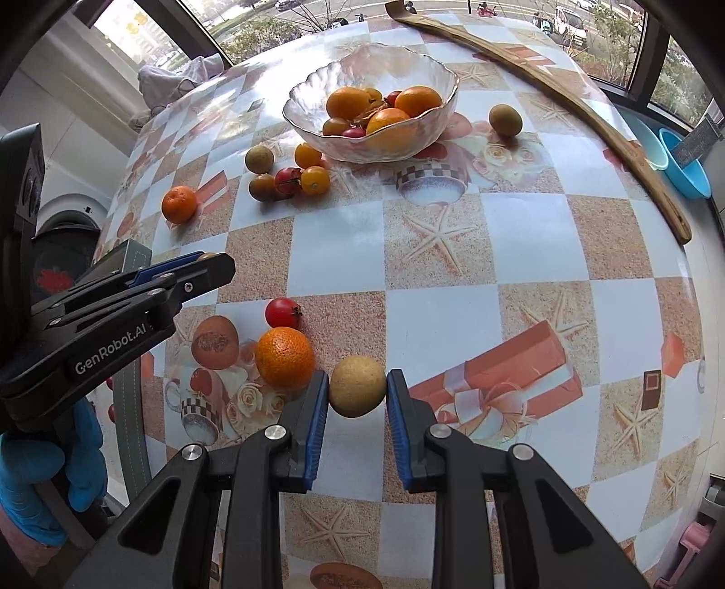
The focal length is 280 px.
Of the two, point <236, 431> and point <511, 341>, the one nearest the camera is point <511, 341>.
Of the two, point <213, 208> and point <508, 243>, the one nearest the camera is point <508, 243>.
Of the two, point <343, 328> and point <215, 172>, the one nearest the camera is point <343, 328>.
